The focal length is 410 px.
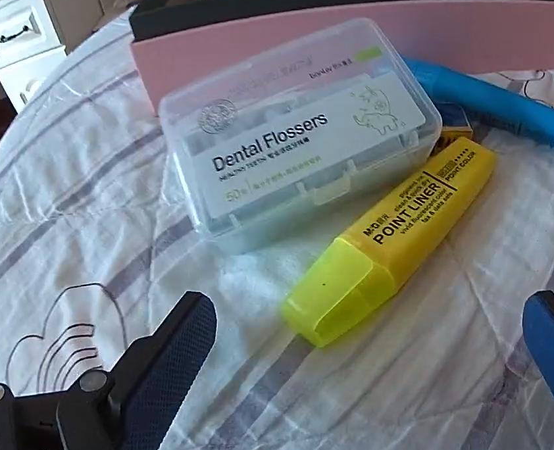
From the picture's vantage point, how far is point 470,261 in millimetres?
128

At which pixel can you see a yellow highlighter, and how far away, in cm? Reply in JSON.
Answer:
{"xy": [396, 236], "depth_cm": 12.5}

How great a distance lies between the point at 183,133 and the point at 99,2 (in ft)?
4.00

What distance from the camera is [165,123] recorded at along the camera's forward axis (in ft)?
0.45

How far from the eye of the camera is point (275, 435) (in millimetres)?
105

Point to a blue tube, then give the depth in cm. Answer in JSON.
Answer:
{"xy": [501, 108], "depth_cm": 15.0}

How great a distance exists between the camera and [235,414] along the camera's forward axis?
0.11 meters

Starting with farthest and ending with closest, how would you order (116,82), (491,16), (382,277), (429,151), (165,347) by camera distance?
(116,82) > (491,16) > (429,151) > (382,277) > (165,347)

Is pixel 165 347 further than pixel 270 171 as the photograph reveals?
No

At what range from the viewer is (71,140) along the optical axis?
0.20 metres

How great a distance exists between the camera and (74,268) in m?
0.15

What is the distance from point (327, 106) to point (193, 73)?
94 mm

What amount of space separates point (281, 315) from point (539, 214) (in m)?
0.10

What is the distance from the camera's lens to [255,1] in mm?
164

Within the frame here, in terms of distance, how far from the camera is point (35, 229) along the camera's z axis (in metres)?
0.17

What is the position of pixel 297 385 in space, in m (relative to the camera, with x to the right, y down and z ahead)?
(0.004, 0.047, 0.113)

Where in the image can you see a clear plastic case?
(297,137)

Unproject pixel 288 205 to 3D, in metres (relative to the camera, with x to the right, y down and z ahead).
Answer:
(0.004, -0.006, 0.126)

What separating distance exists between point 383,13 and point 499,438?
17.9 centimetres

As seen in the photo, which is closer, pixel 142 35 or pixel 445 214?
pixel 445 214
